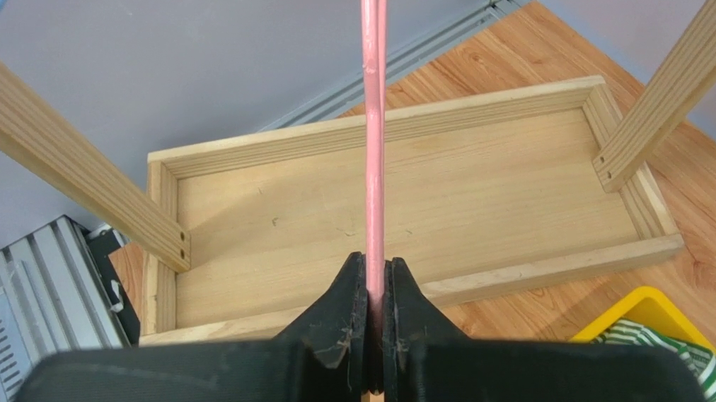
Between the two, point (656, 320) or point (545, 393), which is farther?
point (656, 320)

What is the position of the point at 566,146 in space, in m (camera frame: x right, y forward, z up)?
(0.267, 0.572, 0.070)

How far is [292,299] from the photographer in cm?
51.4

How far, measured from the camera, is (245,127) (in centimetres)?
66.2

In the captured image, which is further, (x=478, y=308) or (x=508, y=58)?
(x=508, y=58)

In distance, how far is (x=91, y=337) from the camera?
0.518 m

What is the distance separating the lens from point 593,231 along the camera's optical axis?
0.518 m

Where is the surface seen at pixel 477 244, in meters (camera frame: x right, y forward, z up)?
(0.140, 0.525, -0.050)

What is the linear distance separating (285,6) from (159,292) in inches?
13.99

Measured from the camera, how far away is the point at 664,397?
0.030m

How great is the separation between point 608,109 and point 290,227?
0.410 metres

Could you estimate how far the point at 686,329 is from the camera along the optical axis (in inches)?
16.10

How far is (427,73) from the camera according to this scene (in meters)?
0.650

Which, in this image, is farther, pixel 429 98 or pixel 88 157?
pixel 429 98

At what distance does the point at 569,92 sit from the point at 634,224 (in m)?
0.181

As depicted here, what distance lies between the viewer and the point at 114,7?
44.1 centimetres

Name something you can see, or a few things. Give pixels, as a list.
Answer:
- pink hanger [373, 118]

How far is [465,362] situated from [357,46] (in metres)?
0.680
